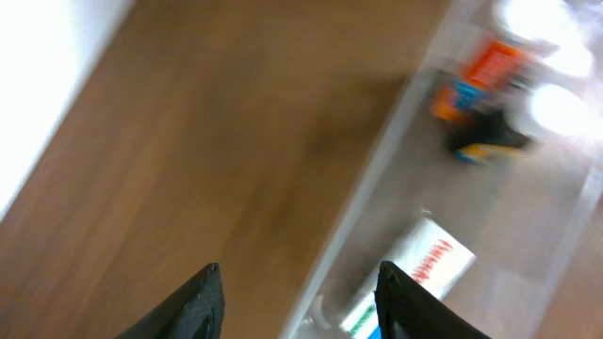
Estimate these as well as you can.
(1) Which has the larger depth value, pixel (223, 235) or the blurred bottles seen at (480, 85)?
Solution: pixel (223, 235)
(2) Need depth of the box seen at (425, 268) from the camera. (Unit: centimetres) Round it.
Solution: 26 cm
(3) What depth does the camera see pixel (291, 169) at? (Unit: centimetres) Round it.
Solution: 32 cm
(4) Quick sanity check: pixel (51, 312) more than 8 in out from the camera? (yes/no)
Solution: yes
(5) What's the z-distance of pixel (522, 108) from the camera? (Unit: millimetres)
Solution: 208 mm
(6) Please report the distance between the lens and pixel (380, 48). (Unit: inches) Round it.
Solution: 13 in
